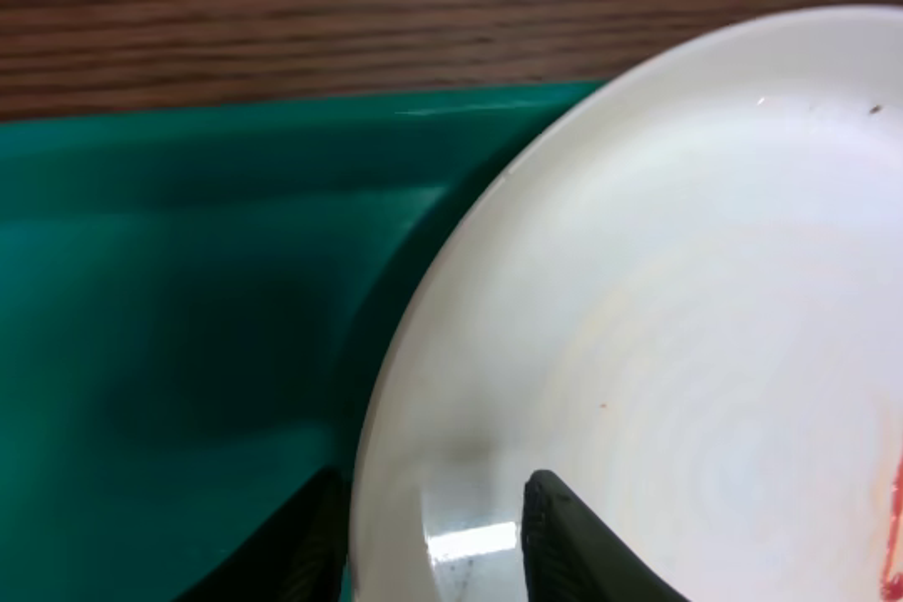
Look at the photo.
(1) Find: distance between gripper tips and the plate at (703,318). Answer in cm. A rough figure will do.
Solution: 7 centimetres.
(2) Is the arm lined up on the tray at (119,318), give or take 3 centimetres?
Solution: Nope.
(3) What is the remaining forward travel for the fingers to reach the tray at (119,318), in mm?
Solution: 31 millimetres.
